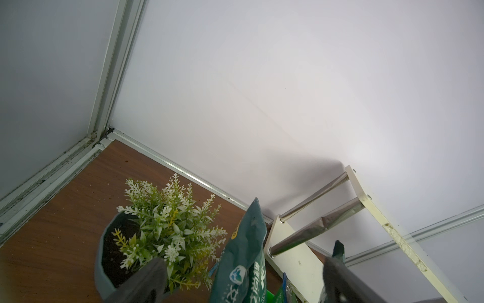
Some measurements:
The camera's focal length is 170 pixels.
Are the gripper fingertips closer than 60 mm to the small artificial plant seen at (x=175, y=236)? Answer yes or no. no
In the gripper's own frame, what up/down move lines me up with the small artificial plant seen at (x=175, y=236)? down by 87 mm
